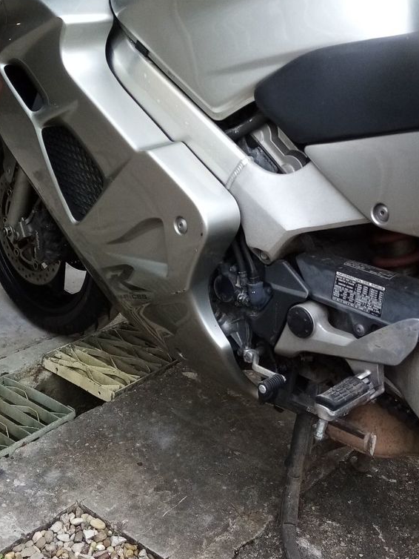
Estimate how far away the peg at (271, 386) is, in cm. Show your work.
Endpoints: (280, 374), (260, 401)
Physical size ≈ 5.4 cm
Size in the image = √((280 − 260)² + (401 − 374)²) = 34 px
Focal length ≈ 710 px
Depth = focal length × physical size / size in the image = 710 × 5.4 / 34 = 112.8 cm
